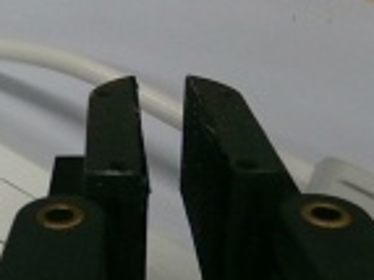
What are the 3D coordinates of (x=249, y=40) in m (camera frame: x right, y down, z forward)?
(0.022, -0.037, 0.211)

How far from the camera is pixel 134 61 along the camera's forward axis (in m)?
0.204

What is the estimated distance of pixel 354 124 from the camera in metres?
0.191

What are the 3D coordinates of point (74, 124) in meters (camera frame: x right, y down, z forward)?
(-0.038, -0.005, 0.188)

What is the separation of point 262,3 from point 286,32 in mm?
17

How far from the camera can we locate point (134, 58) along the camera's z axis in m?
0.204

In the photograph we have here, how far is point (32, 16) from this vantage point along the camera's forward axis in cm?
21.5

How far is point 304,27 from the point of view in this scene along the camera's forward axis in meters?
0.215

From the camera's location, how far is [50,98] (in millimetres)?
194

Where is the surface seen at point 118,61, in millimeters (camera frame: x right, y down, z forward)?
(-25, -29, 204)

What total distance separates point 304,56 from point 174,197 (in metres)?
0.073

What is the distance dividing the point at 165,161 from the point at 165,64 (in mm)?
40

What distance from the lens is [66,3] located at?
0.220 meters

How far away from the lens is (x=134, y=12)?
218 mm

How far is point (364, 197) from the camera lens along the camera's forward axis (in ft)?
0.441
